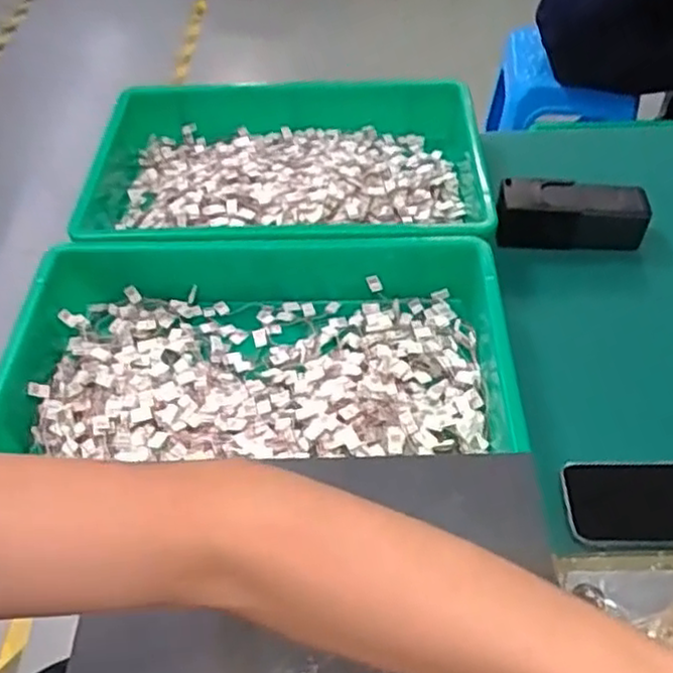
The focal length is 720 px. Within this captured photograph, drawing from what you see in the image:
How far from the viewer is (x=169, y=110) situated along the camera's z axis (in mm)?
878

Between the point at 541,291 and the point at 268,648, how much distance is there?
484 millimetres

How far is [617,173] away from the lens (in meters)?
0.90

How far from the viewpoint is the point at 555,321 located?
72.8 centimetres

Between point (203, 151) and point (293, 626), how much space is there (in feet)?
2.34

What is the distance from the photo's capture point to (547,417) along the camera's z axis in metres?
0.65

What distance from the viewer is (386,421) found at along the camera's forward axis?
0.62 m

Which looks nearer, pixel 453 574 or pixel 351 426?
pixel 453 574

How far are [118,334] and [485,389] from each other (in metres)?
0.36

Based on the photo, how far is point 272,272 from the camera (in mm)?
726

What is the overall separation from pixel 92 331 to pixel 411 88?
1.571 feet

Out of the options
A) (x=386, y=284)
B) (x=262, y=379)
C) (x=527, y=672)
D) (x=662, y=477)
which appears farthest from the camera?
(x=386, y=284)

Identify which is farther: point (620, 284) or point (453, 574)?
point (620, 284)

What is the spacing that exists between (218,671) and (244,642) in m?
0.02

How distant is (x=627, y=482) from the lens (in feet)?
1.97

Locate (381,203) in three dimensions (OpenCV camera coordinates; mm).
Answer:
(52, -155, 829)

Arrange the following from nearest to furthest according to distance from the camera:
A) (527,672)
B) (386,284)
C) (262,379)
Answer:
(527,672), (262,379), (386,284)

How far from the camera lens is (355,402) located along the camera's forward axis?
63.0 centimetres

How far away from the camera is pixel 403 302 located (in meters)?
0.74

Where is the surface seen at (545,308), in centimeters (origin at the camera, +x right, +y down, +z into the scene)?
(21.7, -2.9, 74.5)

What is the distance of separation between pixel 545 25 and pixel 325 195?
1.12 meters

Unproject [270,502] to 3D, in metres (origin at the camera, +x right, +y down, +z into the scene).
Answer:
(-0.028, 0.072, 0.309)
